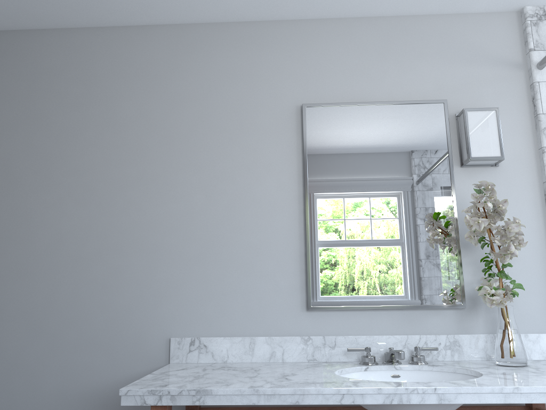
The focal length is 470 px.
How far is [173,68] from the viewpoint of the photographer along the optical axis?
2.39 m

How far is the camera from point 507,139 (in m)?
2.25

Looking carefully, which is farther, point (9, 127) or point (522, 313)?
point (9, 127)

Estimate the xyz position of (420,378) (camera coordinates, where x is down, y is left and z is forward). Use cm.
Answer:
(70, -60, 191)

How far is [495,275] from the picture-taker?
204 cm

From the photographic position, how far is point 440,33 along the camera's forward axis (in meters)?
2.37

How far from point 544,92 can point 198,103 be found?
4841mm

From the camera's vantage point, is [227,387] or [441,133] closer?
[227,387]

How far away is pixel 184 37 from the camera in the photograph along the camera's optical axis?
2.42m

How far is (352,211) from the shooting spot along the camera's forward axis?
218cm

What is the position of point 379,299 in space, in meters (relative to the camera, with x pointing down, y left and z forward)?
(0.42, -0.47, 2.10)

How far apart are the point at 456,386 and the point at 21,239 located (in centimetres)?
197

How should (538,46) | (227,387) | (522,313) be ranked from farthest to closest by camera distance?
1. (538,46)
2. (522,313)
3. (227,387)

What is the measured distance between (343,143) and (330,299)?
0.73 m

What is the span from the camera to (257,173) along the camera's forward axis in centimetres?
226

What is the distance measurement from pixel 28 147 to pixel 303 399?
5.92 ft

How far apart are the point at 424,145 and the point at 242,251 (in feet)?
3.23

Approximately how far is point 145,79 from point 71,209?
738 millimetres

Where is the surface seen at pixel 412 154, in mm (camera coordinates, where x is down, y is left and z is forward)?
(-237, -656, 2223)

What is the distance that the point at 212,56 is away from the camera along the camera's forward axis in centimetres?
240

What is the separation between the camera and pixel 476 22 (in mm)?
2371

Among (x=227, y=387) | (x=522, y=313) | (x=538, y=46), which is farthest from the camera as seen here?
(x=538, y=46)

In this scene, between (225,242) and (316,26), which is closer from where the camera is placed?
(225,242)
